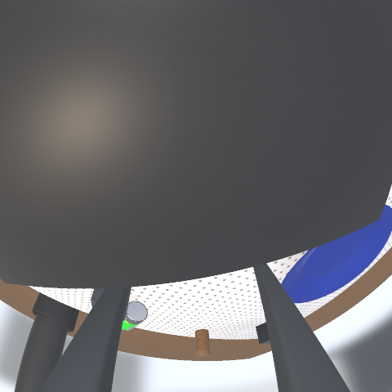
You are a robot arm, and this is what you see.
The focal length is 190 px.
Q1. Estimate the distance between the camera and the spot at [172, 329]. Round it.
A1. 25 cm

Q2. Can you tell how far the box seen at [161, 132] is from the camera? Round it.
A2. 2 cm

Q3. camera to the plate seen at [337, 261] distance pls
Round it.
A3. 17 cm

